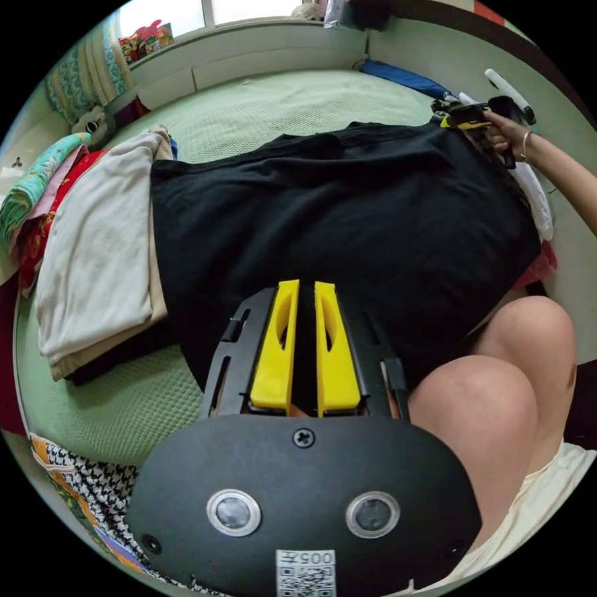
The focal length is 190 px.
the depth at the surface at (157, 184)?
Answer:
Approximately 20.2 centimetres.
I'd like the distance from the camera to the surface at (294, 130).
Answer:
Depth: 30.5 centimetres.
Pick the farther one: the surface at (259, 326) or the surface at (146, 212).
Answer:
The surface at (146, 212) lies farther out.
What distance is the surface at (164, 431) from the camera at?
Answer:
The surface at (164, 431) sits about 16.6 centimetres away.
What depth would a depth sensor at the camera report for the surface at (267, 365)?
Answer:
Estimated at 7.5 centimetres.
Estimate depth: the surface at (241, 149).
Answer:
It's 28.8 centimetres away.
What is the distance between the surface at (164, 431) and the surface at (267, 365), measured point to point?
Answer:
approx 22.7 centimetres
